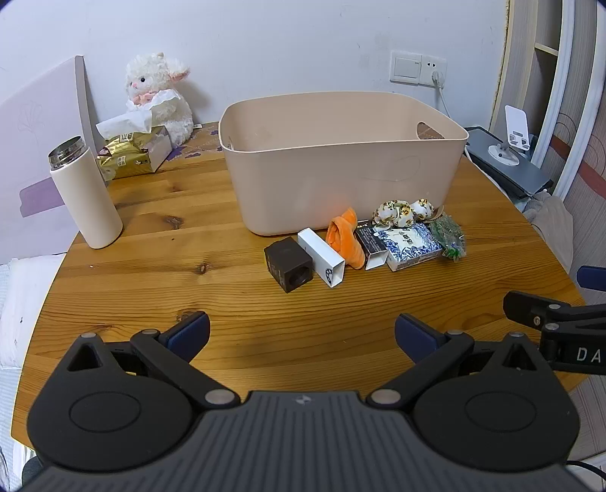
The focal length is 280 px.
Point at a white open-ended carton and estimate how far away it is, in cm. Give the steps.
Pixel: (321, 256)
Opposite edges: (299, 232), (342, 279)
Apparent size = √((342 - 299)² + (279 - 232)²) = 64 px
Physical size ≈ 6.6 cm
Distance = focal length · physical size / apparent size = 280 · 6.6 / 64 = 28.9 cm
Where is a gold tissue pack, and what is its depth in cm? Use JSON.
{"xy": [130, 153], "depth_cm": 44.9}
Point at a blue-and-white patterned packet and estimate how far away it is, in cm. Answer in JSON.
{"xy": [410, 246], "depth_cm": 28.8}
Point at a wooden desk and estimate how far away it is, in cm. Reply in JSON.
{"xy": [159, 265], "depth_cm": 30.9}
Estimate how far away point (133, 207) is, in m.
0.399
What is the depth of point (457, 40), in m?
0.535
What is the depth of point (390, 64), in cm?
59.4
